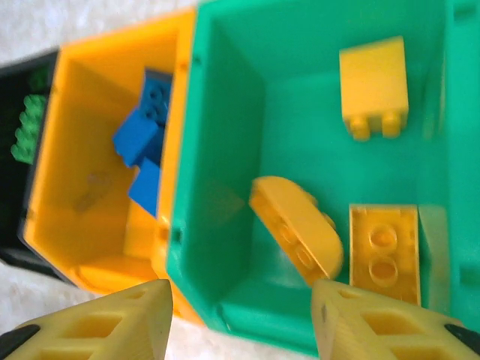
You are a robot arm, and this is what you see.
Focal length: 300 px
**how long the yellow brick at (372, 67) is? Roughly is fine. Don't use digits.**
five centimetres

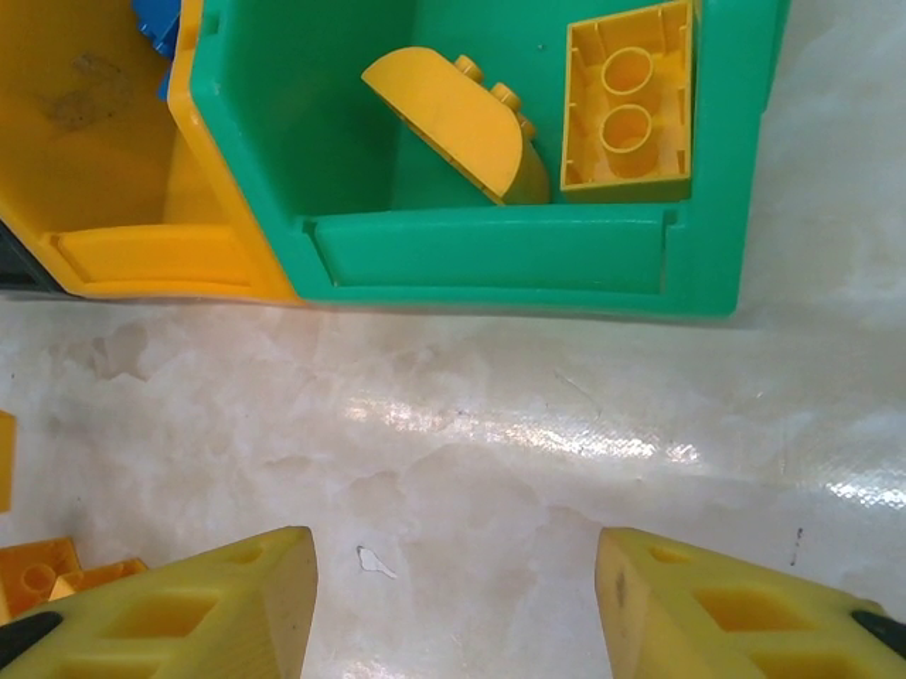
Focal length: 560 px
**how long the curved yellow lego at (470, 123) is? Roughly is fine. Don't use digits.**
six centimetres

